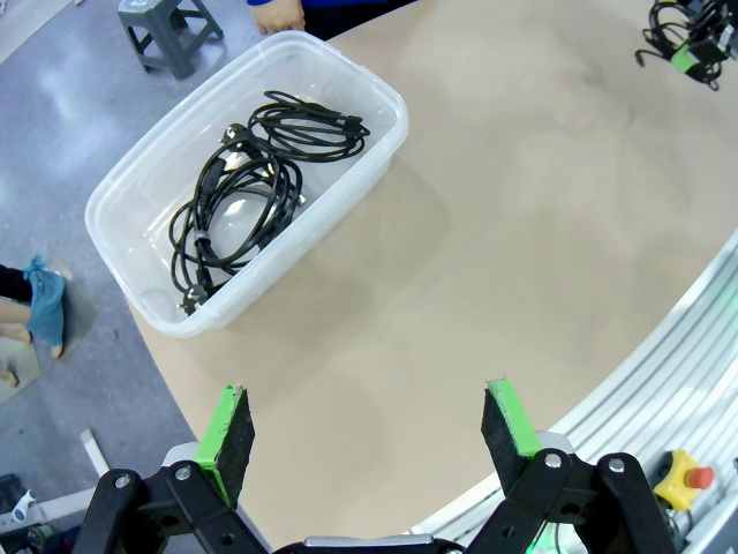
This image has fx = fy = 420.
What's the 3D distance the surface at 452,66 to the surface at 67,386? Don't use digits. one hundred seventy-two centimetres
What's the camera depth reading for the surface at 619,245? Don't use digits. forty-six centimetres
What's the straight distance from the surface at 461,286 over to the surface at 110,320? Don't use digits. one hundred forty-five centimetres
